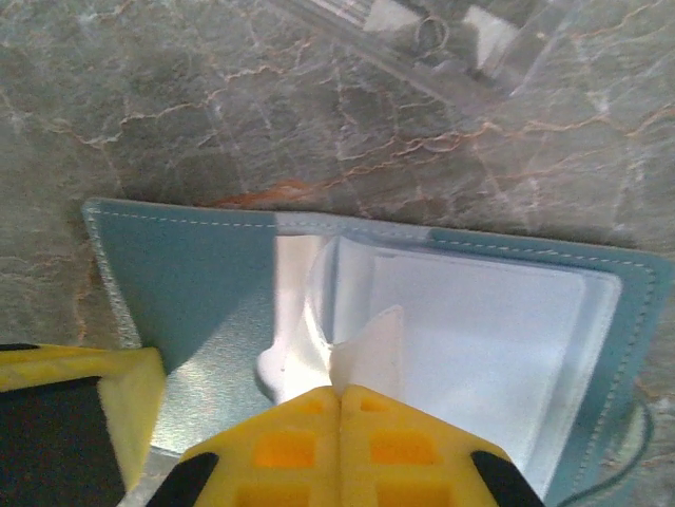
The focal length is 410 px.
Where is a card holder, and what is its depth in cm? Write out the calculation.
Pixel: (523, 333)
Opposite edges: (118, 318), (632, 382)
Size in pixels = sqrt((632 - 118)**2 + (382 - 318)**2) = 518 px
True size ~ 16.5 cm
Depth = focal length * true size / size in pixels = 410 * 16.5 / 518 = 13.1 cm
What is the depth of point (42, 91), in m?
0.116
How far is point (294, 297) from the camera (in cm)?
12.4
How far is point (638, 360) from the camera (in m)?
0.118
